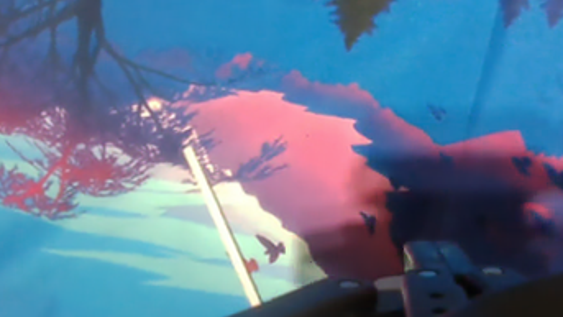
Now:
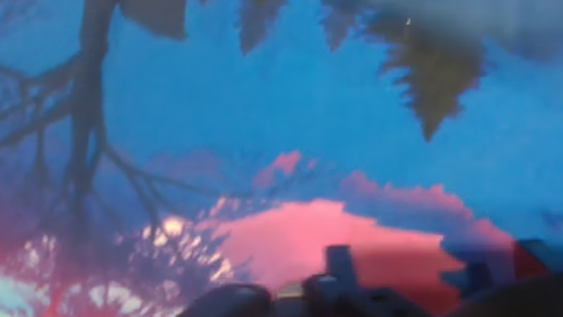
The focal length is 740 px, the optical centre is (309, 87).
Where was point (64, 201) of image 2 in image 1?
[72, 82]
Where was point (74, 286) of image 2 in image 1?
[79, 144]
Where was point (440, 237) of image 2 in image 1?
[353, 121]
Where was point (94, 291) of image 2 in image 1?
[95, 149]
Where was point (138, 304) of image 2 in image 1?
[128, 159]
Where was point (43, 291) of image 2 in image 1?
[56, 147]
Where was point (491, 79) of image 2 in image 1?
[399, 5]
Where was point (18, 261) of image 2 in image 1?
[37, 125]
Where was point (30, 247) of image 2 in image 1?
[45, 114]
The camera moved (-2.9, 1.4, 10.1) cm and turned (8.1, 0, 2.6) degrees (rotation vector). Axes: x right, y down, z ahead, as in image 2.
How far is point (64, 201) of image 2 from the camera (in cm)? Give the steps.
Match in image 1: (72, 82)
Lens distortion: small
Without the rotation = (72, 82) rotated by (-8.1, 0, -2.6) degrees = (72, 198)
Shift in x = 72 − 64 = 8 px, too small to triangulate
Depth ≈ 33.9 cm
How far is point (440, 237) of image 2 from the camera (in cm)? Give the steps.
Match in image 1: (353, 121)
Lens distortion: small
Without the rotation = (353, 121) rotated by (-8.1, 0, -2.6) degrees = (358, 225)
Shift in x = 358 − 440 = -82 px
Pixels from centre = 358 − 309 = 49 px
Depth = (focal length × move right − pixels from centre × move ahead) ÷ shift = (740 × (-2.9) − 49 × 10.1) ÷ (-82) = (-2146 − 494.9) ÷ (-82) = -2640.9 ÷ (-82) = 32.2 cm
